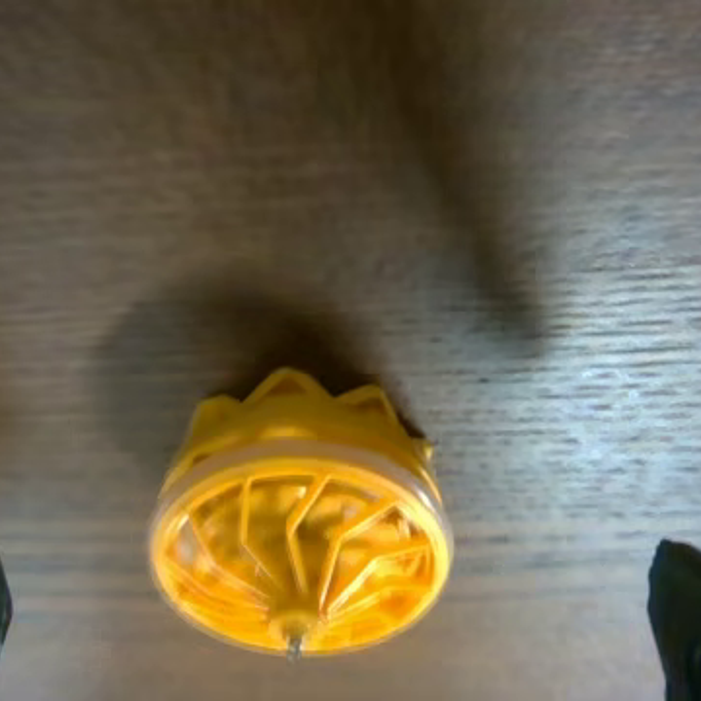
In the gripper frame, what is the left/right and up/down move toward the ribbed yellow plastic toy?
Left: 1 mm, then up: 2 mm.
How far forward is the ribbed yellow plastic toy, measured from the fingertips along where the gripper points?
8 mm.
